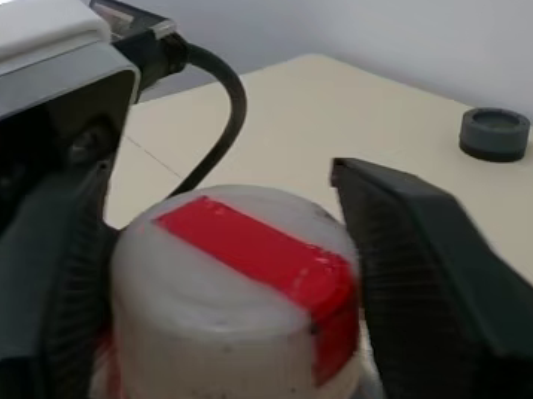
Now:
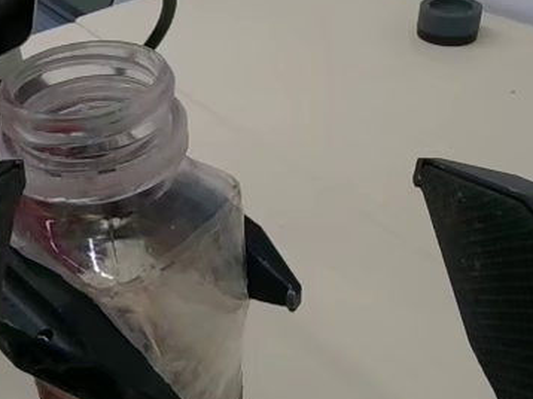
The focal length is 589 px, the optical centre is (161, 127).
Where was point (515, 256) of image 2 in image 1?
on the gripper
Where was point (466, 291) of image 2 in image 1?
on the gripper
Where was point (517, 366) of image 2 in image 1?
on the gripper
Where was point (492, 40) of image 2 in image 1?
out of view
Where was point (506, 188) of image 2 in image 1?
on the gripper
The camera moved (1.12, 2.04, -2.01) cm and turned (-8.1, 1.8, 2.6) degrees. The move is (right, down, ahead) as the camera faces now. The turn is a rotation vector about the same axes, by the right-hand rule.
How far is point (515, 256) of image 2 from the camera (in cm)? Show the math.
In image 1: it moves with the camera, so can't triangulate
Estimated depth: about 7.5 cm
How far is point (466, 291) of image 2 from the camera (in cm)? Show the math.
In image 1: it moves with the camera, so can't triangulate
Estimated depth: about 8.8 cm
